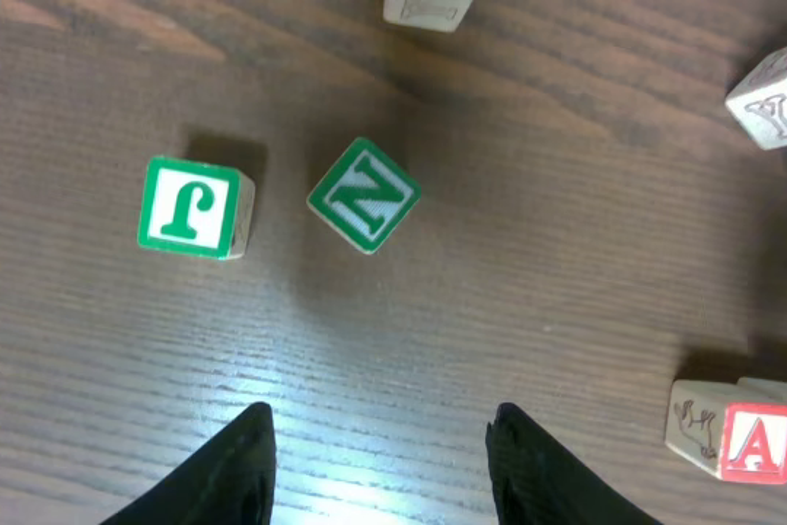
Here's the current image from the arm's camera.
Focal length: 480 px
what sideways move puts the gripper in line with the cube @ <784, 102>? Measure in cm. Spell it out.
Answer:
Sixteen centimetres right
is the red-edged block @ <761, 425> left of the jaws
(yes/no)
Answer:
No
How much more forward travel do the fingers need to be level with the cube @ <784, 102>? Measure in cm. Spell it out.
Answer:
Twelve centimetres
How much up-down offset separates the cube @ <784, 102> from the TCP's approach line in the tool frame? Measure in cm. Spell it out.
Answer:
Five centimetres up
if the hand moves 3 centimetres straight ahead, does it still fall short of the red-edged block @ <761, 425>
(yes/no)
Answer:
Yes
